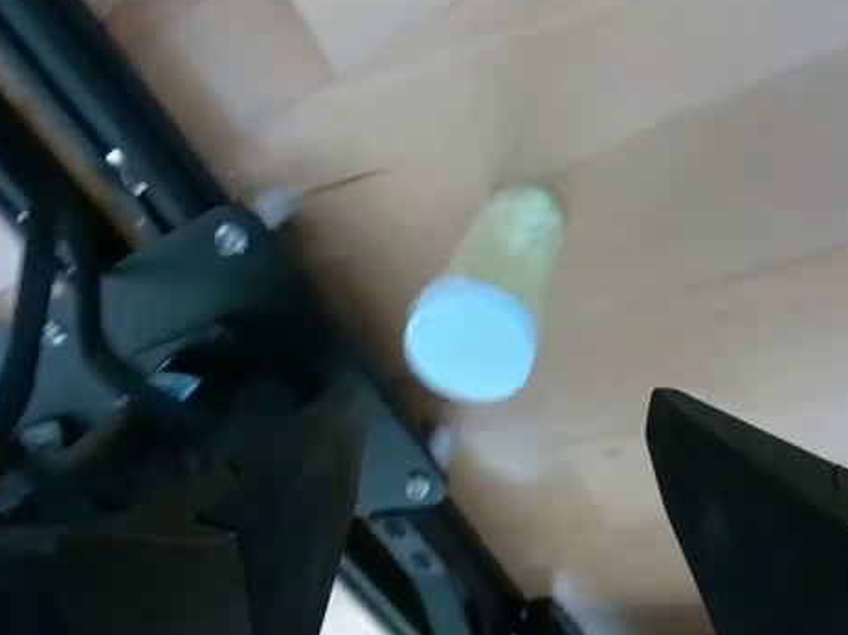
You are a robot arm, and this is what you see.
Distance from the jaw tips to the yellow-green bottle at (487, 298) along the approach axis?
0.016 metres
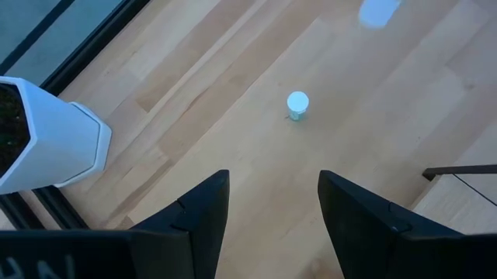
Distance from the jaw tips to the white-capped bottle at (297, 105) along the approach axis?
0.214 metres
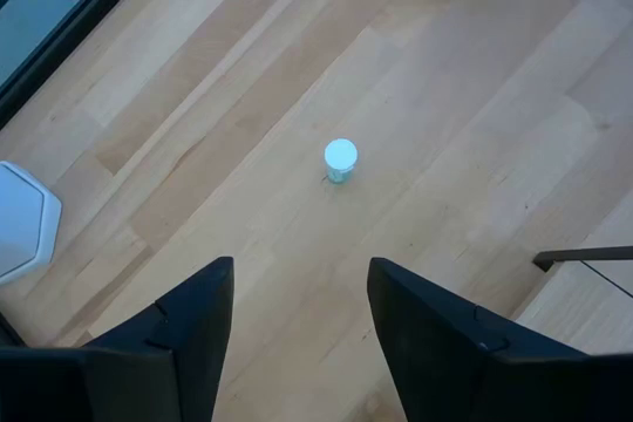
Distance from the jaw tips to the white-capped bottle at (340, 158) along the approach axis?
0.213 metres
